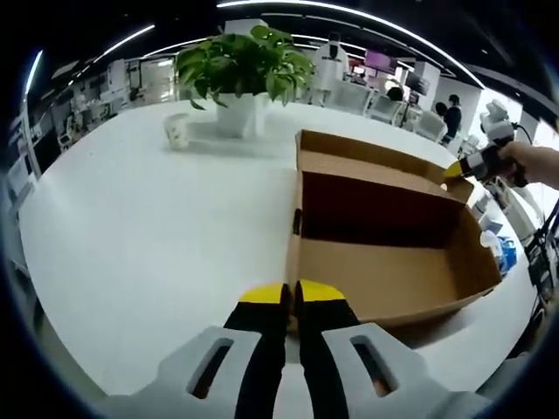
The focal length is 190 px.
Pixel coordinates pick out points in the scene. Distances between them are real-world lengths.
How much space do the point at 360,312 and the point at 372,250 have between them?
3.84 inches

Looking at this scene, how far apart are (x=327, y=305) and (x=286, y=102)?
477 millimetres

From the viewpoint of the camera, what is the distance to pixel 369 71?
2.42 m

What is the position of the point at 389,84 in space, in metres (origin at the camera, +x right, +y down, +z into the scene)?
(1.512, -1.734, 2.005)

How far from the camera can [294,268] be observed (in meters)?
0.11

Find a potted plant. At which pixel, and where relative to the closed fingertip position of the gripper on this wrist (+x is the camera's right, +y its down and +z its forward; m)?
(240, 74), offset (-0.102, -0.336, 0.210)

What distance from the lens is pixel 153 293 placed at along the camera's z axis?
0.511 ft

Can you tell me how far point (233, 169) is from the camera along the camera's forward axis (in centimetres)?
35.5

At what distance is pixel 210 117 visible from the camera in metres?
0.61

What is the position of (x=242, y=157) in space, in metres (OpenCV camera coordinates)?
(-0.099, -0.098, 0.394)

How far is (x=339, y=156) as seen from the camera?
0.33 m

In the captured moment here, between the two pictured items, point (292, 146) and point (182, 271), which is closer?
point (182, 271)

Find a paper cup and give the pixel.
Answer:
[177, 129]

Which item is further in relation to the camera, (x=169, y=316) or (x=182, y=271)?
(x=182, y=271)

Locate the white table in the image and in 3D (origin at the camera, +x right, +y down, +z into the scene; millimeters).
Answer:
(140, 236), at (-221, 51, 209)

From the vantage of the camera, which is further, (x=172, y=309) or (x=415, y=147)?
(x=415, y=147)

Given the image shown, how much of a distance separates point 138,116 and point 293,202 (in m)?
1.07

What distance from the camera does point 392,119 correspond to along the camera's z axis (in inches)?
89.65

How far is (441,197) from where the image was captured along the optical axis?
0.679ft

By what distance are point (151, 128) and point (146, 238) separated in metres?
0.57

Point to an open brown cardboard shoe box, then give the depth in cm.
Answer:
[384,271], 20.9 cm
